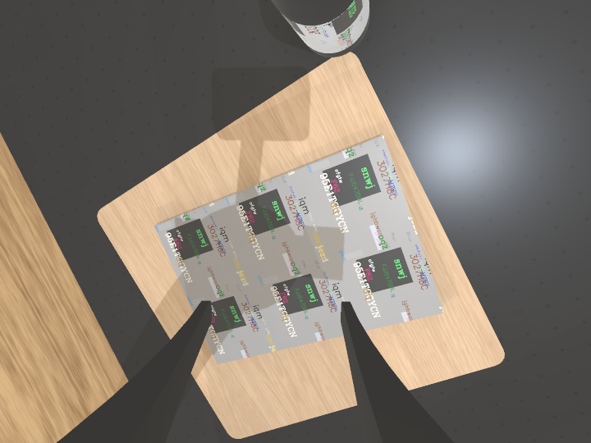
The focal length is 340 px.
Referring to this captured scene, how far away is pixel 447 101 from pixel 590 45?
3.73 inches

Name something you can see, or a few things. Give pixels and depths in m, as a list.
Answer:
- book [304, 255]: 0.313 m

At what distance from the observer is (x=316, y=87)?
285 millimetres

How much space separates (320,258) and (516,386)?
0.207 metres

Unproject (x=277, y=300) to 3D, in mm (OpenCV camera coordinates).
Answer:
(-17, 76, 330)

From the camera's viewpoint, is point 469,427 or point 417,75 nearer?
point 417,75

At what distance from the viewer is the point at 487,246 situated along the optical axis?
0.284 metres

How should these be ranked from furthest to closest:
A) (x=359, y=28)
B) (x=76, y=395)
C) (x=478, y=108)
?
(x=76, y=395)
(x=478, y=108)
(x=359, y=28)

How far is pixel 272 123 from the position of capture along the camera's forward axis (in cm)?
30.1

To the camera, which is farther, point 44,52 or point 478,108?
point 44,52

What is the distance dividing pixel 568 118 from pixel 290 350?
1.007 feet

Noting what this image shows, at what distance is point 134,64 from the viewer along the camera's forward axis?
31.8 cm

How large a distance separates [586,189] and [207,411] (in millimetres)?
424

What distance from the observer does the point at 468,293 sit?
11.65 inches

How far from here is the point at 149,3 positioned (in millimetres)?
302

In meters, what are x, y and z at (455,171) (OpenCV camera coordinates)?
(0.128, -0.040, 0.276)

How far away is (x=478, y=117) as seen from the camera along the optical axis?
0.263 meters

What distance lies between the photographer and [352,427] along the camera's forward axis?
0.356 meters
